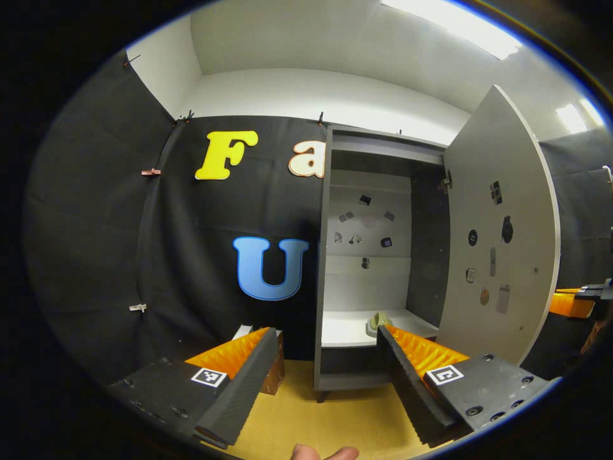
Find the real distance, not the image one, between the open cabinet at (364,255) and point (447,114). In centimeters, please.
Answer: About 163.7 centimeters.
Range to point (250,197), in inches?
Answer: About 34.5 inches.
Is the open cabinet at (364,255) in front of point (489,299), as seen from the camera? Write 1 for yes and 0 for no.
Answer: 0
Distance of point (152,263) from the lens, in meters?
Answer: The camera is 0.716 meters from point (152,263).
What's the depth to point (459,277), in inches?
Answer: 15.6 inches, roughly.
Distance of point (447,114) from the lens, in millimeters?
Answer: It's 1169 millimeters away.
